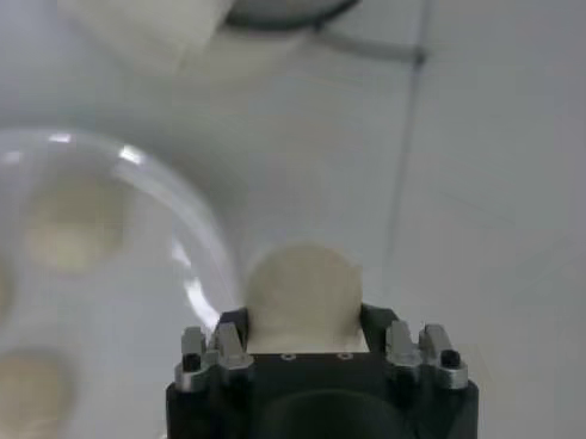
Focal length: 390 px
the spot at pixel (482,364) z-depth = 23 inches
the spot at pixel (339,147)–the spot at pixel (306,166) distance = 2 inches
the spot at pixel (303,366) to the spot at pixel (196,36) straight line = 7 inches
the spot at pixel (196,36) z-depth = 9 inches
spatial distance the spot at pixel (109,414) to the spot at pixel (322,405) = 13 inches
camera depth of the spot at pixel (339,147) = 19 inches
